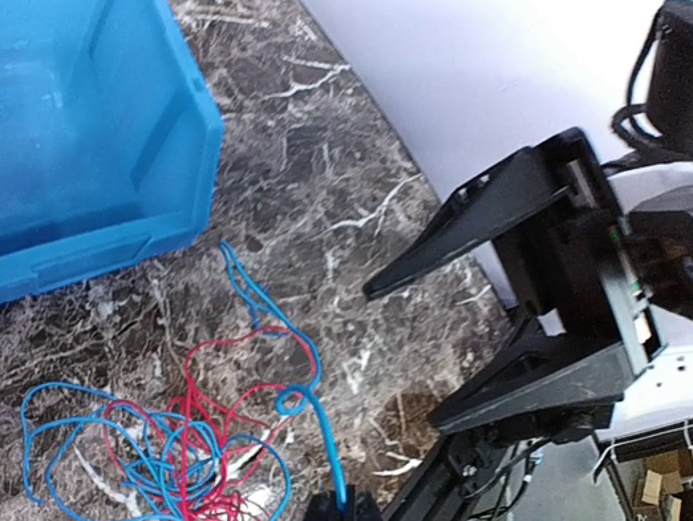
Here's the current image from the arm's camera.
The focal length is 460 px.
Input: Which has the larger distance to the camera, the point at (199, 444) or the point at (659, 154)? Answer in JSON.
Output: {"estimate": "point at (199, 444)"}
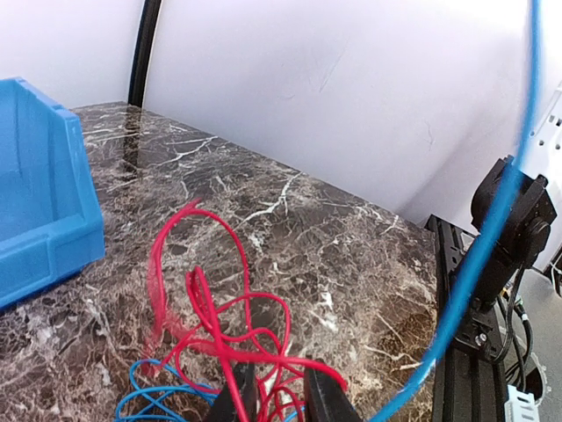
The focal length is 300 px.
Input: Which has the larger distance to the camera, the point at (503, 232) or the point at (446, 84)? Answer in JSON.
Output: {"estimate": "point at (446, 84)"}
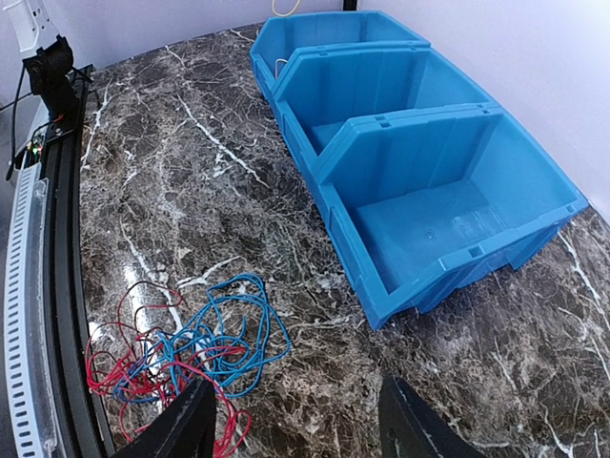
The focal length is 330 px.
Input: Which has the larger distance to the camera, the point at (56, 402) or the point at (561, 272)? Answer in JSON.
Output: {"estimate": "point at (561, 272)"}
